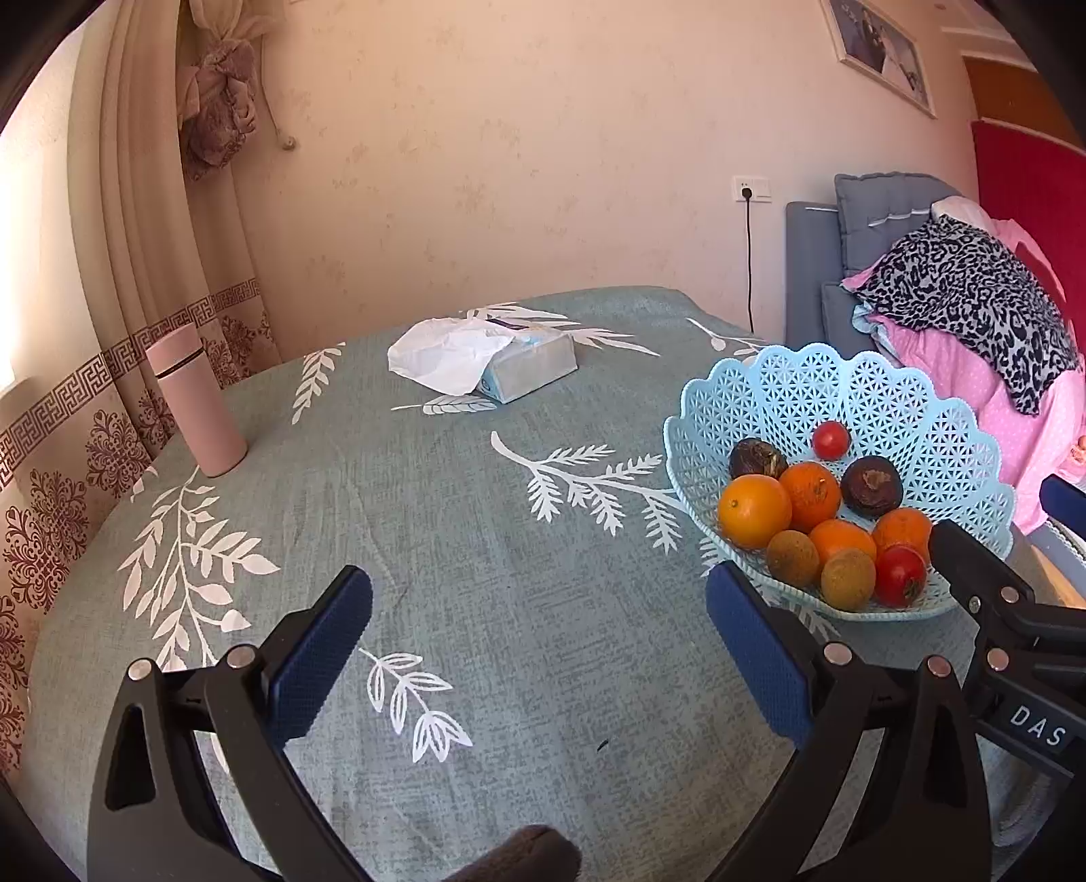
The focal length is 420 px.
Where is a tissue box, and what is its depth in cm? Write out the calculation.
Location: (530, 363)
Endpoints: (513, 341), (537, 389)
Apparent size = sqrt((537 - 513)**2 + (389 - 341)**2) = 54 px
Physical size ~ 5.0 cm
Distance = focal length * physical size / apparent size = 420 * 5.0 / 54 = 38.9 cm
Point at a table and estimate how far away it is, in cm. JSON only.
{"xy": [476, 543], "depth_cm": 24.0}
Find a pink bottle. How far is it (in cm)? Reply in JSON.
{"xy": [197, 401], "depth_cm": 32.0}
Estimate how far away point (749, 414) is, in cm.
25.9
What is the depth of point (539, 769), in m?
0.13
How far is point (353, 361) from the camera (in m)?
0.49
